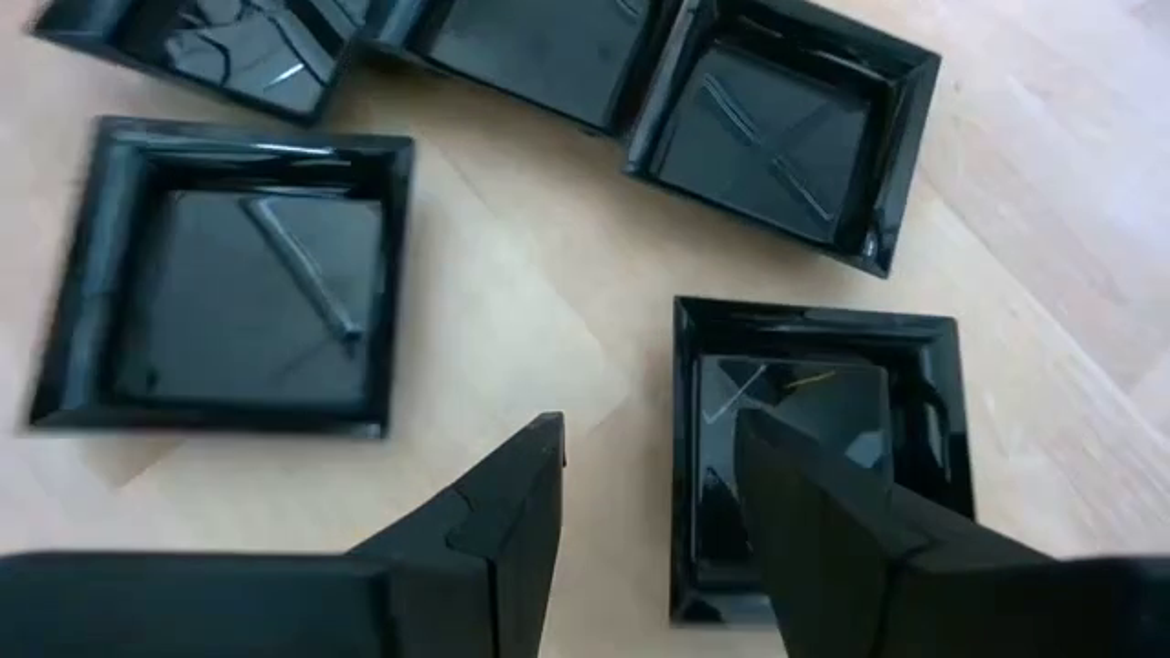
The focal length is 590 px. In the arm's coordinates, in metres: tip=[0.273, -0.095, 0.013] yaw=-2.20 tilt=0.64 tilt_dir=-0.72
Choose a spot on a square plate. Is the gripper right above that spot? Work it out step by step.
Square plate: pixel (832, 430)
Going straight down, the gripper lands at: (631, 440)
Gap right in the picture: about 0.041 m
Gap up in the picture: about 0.001 m
Picture right, in the arm's axes = (cos(yaw), sin(yaw)) = (cos(-2.20), sin(-2.20)) = (-0.589, -0.808)
Picture up, in the arm's axes = (-sin(yaw), cos(yaw)) = (0.808, -0.589)
Move = gap right * picture right + gap up * picture up = 0.041 * (-0.589, -0.808) + 0.001 * (0.808, -0.589) = (-0.023, -0.034) m
Goal = tip + move = (0.273, -0.095) + (-0.023, -0.034) = (0.250, -0.129) m
Length of the move = sqrt((-0.023)^2 + (-0.034)^2) = 0.041 m
Lined up (within 0.02 m)? 0.041 >= 0.02, so no
